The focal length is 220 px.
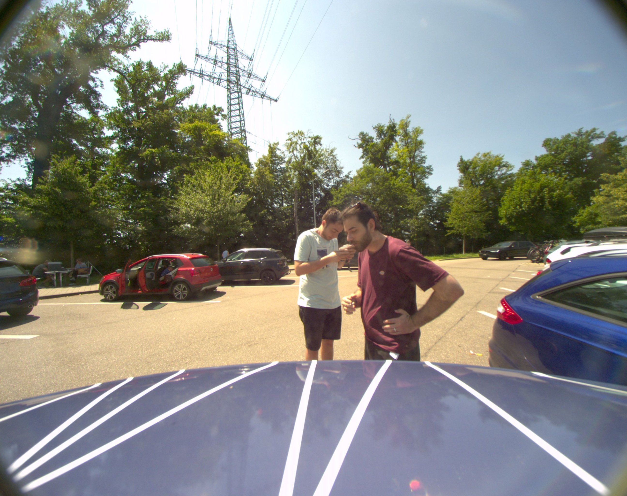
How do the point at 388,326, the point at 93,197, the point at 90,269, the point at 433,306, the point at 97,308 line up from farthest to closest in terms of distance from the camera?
1. the point at 93,197
2. the point at 90,269
3. the point at 97,308
4. the point at 388,326
5. the point at 433,306

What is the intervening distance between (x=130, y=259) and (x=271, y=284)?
56.5 ft

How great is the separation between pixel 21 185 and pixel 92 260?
8.56 meters

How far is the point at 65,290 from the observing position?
971cm

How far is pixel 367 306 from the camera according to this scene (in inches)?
46.0

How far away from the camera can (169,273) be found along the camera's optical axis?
285 inches

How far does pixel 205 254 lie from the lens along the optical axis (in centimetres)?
2203

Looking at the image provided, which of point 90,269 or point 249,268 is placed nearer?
point 249,268

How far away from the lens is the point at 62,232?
11.8 m

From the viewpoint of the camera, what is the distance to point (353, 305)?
1267 millimetres

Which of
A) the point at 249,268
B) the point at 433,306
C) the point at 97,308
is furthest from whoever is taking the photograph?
the point at 249,268

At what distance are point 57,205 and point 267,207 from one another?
649 inches

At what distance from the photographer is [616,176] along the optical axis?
46.0ft

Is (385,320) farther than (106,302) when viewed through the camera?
No

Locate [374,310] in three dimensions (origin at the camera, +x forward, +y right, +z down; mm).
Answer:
(1251, 337, 338)

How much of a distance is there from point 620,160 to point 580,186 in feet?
147

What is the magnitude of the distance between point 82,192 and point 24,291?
9923 millimetres

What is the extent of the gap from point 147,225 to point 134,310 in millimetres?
17709

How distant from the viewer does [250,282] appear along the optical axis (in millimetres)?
9627

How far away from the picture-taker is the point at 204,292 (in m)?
7.09

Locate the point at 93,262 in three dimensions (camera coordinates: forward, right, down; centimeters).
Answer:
(1972, -1981, 106)

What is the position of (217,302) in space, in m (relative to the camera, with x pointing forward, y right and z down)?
(7.20, -3.18, 1.69)

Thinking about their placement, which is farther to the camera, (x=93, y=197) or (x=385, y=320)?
(x=93, y=197)
